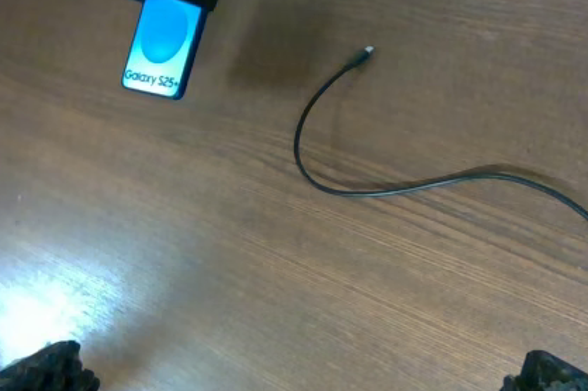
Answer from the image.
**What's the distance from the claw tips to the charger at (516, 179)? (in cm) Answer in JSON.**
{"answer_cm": 30.8}

